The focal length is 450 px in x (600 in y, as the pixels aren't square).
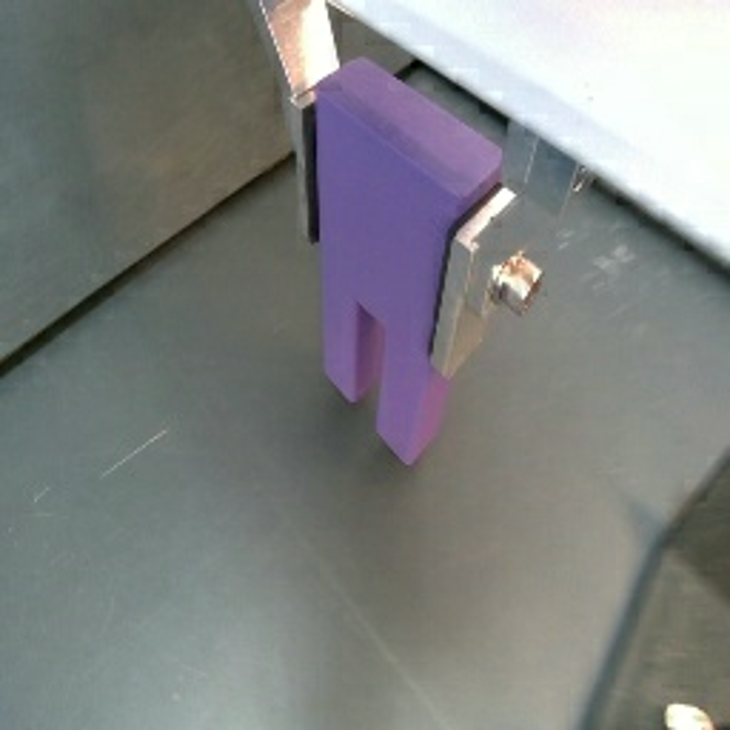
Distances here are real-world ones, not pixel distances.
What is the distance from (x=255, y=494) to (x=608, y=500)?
155 mm

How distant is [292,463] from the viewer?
0.196 meters

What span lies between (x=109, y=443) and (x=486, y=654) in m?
0.170

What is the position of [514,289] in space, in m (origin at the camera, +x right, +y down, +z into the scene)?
(0.039, -0.015, 0.110)

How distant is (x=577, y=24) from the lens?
0.211ft

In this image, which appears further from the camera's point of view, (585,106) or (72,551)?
(72,551)

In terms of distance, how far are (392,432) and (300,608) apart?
6.3cm

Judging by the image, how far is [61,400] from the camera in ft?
0.666

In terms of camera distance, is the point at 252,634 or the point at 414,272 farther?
the point at 252,634

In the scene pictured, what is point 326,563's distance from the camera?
17.9 centimetres

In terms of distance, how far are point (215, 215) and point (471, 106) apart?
195mm

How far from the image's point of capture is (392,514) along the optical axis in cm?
18.9

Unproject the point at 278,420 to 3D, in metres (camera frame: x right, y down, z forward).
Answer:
(-0.036, 0.018, 0.205)

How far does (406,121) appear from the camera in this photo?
122 mm

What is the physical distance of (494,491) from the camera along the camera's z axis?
0.642ft

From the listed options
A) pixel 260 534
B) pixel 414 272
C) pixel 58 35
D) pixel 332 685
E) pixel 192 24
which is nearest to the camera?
pixel 414 272

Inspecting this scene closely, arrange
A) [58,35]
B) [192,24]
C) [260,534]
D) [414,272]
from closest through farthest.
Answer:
[414,272], [260,534], [58,35], [192,24]

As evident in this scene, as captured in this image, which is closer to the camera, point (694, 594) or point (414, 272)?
point (414, 272)

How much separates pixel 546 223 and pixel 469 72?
22.3 cm

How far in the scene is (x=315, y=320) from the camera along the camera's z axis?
0.232 meters

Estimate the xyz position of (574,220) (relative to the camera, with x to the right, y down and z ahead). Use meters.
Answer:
(0.136, -0.069, 0.277)

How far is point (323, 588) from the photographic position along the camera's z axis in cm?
17.4

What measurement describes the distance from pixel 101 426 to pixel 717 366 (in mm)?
308
